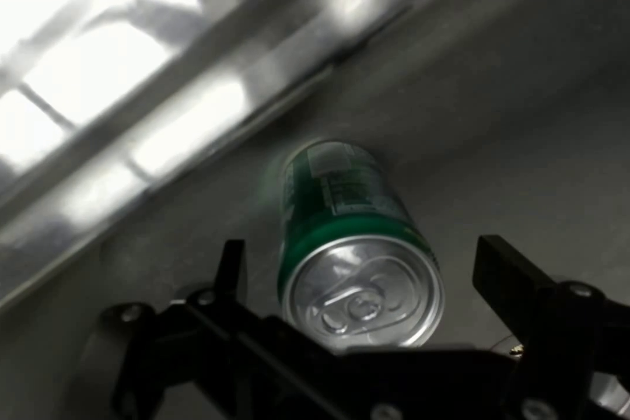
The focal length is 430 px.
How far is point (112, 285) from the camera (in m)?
0.24
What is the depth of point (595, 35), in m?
0.20
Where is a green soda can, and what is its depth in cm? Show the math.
Pixel: (360, 284)
Endpoints: (282, 249), (425, 239)
Apparent size = √((425 − 282)² + (249 − 239)²) = 143 px
True size ≈ 4.8 cm
Depth = focal length × true size ÷ apparent size = 430 × 4.8 ÷ 143 = 14.4 cm
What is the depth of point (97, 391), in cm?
8.5
